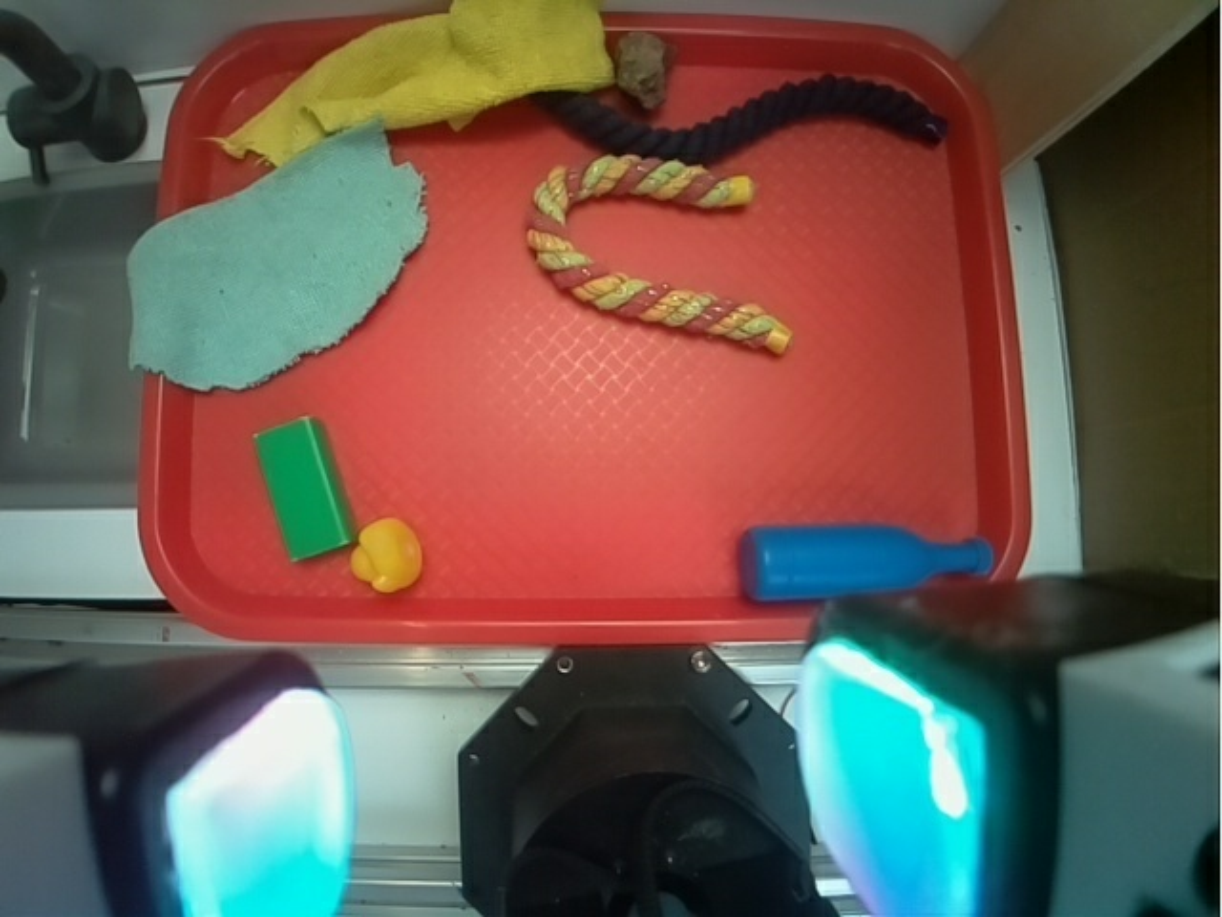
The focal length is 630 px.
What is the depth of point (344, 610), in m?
0.282
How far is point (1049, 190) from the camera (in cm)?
30.1
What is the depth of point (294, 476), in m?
0.280
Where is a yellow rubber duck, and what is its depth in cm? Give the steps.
Pixel: (388, 558)
Opposite edges: (386, 518), (386, 593)
Apparent size = 593 − 518 = 75 px
Real size ≈ 3.3 cm
Distance = focal length × real size ÷ apparent size = 630 × 3.3 ÷ 75 = 27.7 cm
